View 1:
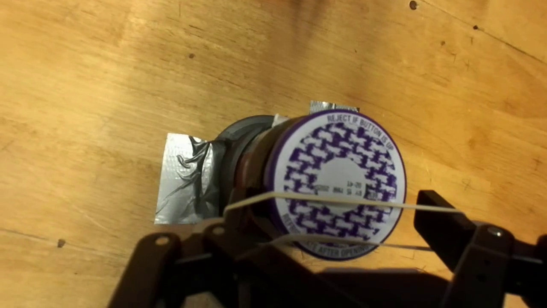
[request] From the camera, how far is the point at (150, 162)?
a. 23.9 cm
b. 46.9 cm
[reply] a. 23.9 cm
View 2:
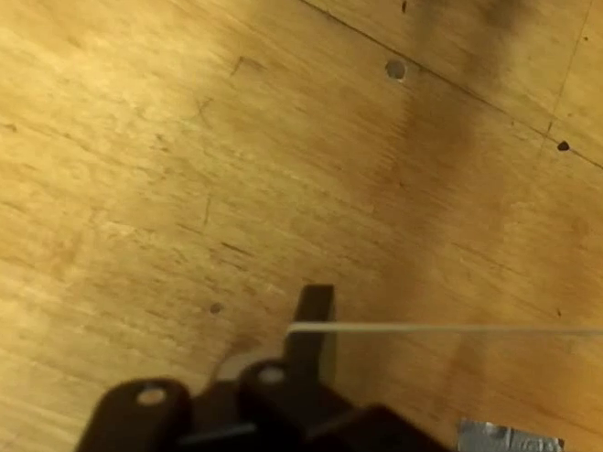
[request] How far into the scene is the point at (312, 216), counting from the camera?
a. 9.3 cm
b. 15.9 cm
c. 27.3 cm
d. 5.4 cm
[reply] c. 27.3 cm
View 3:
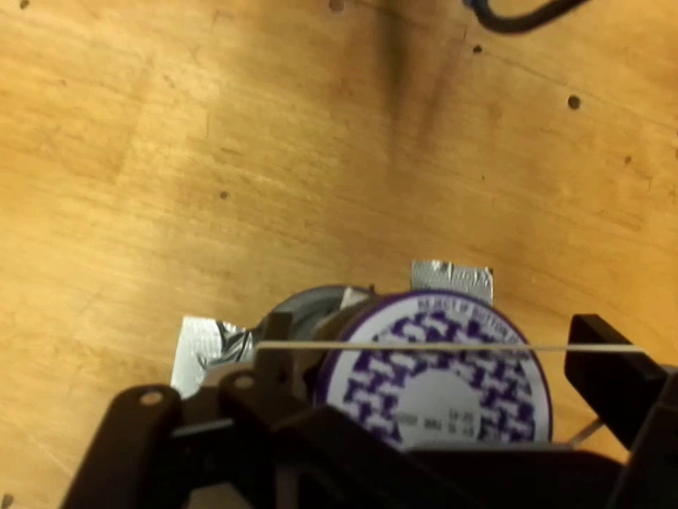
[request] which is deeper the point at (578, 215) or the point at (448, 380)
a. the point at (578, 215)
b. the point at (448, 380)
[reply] a. the point at (578, 215)
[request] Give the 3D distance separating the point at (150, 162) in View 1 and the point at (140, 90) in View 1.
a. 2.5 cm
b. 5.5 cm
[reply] b. 5.5 cm
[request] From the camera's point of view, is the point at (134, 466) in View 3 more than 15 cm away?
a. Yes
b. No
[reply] b. No
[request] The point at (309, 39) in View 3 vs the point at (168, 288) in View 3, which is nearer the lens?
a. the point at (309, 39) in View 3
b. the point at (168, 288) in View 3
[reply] b. the point at (168, 288) in View 3
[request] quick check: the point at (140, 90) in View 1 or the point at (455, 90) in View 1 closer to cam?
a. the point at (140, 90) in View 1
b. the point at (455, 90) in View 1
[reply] a. the point at (140, 90) in View 1
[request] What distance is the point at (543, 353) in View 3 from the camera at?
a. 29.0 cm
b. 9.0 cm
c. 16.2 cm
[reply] a. 29.0 cm
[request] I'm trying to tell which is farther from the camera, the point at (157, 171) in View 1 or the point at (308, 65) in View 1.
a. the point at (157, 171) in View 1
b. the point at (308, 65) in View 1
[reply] b. the point at (308, 65) in View 1
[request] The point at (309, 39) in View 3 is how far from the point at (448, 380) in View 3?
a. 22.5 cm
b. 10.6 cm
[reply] a. 22.5 cm
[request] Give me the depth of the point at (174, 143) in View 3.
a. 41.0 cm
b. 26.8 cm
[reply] b. 26.8 cm
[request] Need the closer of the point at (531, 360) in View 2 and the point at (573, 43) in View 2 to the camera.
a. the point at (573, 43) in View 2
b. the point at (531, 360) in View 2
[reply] b. the point at (531, 360) in View 2
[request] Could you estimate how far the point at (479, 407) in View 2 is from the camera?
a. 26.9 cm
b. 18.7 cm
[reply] a. 26.9 cm
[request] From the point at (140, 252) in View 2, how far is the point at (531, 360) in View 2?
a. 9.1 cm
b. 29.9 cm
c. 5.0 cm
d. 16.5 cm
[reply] d. 16.5 cm
